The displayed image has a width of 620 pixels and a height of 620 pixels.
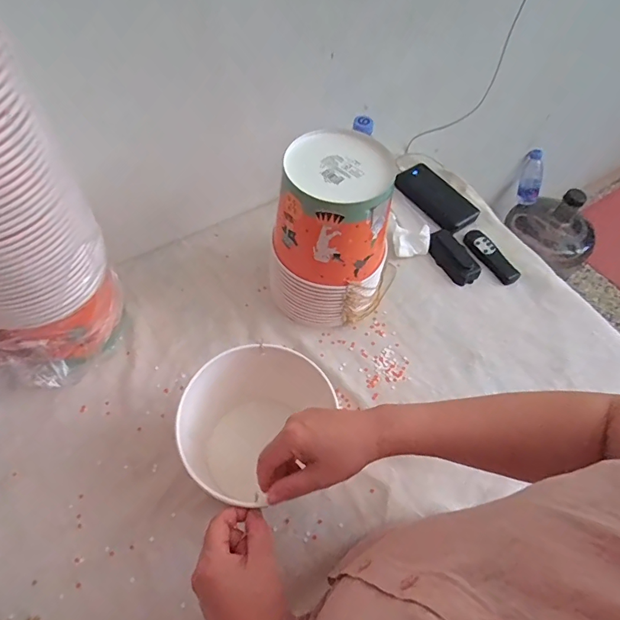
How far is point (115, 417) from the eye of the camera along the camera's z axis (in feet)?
1.85

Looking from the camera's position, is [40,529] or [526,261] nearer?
[40,529]

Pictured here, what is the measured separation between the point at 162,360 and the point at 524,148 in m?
1.20

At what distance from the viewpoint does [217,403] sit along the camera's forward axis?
0.53 meters

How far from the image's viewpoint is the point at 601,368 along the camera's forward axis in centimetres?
65.3

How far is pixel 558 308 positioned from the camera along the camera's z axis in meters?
0.70

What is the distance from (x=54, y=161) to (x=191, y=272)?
0.30m

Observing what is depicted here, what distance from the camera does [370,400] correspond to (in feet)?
1.96

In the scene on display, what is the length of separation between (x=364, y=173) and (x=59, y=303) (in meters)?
0.37

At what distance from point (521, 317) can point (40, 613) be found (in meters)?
0.72

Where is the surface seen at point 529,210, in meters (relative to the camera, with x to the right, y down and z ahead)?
(0.718, -0.326, 1.435)

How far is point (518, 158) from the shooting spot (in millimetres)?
1317

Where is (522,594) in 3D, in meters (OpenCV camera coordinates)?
(0.106, 0.142, 0.219)

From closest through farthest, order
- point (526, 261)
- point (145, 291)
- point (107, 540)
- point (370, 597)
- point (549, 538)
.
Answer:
point (549, 538)
point (370, 597)
point (107, 540)
point (145, 291)
point (526, 261)

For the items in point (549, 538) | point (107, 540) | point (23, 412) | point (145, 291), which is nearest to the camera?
point (549, 538)

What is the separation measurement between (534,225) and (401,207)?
892 mm

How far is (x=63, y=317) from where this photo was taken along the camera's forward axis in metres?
0.49

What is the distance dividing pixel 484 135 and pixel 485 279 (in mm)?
780

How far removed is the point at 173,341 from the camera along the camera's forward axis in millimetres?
630

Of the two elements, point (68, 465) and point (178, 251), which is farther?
point (178, 251)

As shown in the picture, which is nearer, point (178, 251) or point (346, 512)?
point (346, 512)

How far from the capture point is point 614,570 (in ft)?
0.67

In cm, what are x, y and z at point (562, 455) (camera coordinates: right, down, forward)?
(20.3, 11.7, 35.4)
